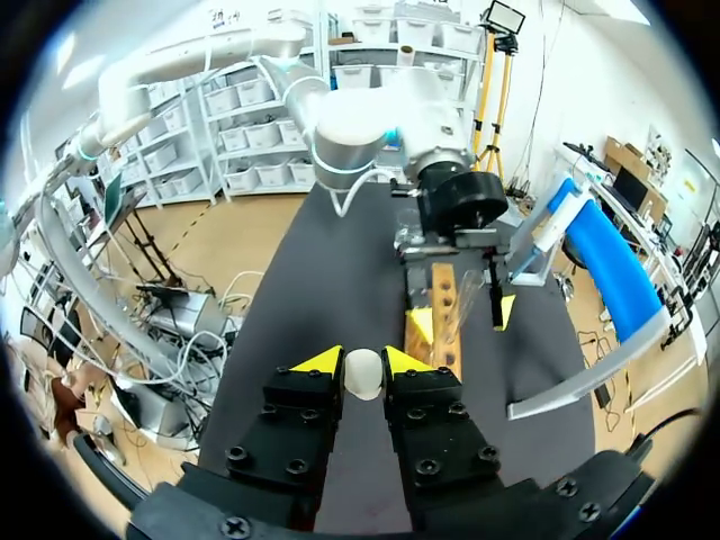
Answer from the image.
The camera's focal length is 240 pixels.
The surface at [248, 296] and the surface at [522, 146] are 2.9 m apart.
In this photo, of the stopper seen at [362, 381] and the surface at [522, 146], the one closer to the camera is the stopper seen at [362, 381].
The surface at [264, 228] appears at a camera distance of 1.9 m.
